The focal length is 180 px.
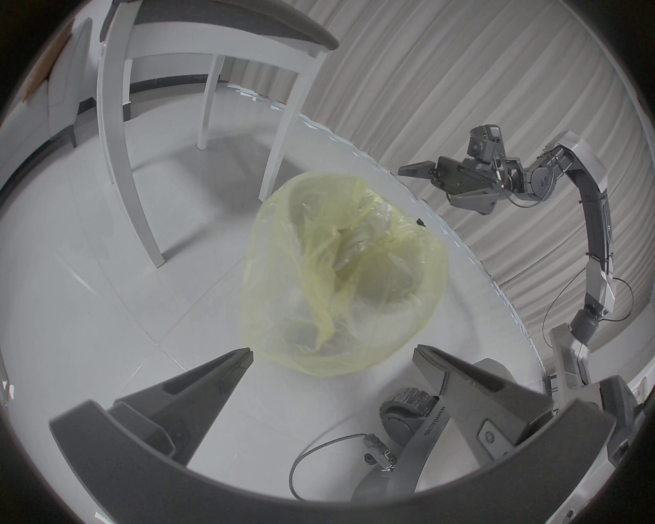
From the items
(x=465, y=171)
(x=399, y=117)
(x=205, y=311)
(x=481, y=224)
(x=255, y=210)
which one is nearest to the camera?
(x=465, y=171)

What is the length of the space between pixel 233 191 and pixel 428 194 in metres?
1.29

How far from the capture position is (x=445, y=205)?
1.15 m

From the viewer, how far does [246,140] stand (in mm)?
656

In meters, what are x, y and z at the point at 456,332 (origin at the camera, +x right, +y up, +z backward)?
(0.540, -0.290, -0.604)

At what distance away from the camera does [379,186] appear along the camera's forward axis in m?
1.00

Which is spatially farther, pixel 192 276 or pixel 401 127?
pixel 401 127

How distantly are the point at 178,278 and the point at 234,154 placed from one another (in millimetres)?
532

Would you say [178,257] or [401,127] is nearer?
[178,257]

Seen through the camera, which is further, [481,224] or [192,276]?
[481,224]

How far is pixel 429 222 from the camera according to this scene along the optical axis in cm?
109.2

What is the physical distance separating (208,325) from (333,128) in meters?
1.49

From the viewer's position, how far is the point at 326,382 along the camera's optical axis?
1.037 ft

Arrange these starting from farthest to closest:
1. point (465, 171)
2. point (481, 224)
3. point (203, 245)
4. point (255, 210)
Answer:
point (481, 224) → point (255, 210) → point (203, 245) → point (465, 171)

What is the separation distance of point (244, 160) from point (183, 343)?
24.75 inches

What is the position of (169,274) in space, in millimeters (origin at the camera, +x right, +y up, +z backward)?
(-321, -24, -284)

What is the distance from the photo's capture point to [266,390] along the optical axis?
0.864ft

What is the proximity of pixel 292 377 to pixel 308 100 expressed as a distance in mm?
1701

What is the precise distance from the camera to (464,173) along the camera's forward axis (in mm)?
198

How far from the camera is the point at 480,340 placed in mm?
673

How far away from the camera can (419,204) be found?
1.21 m

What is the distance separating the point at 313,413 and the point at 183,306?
12.53 inches

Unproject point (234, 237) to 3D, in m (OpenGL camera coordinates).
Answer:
(-0.227, 0.062, -0.399)
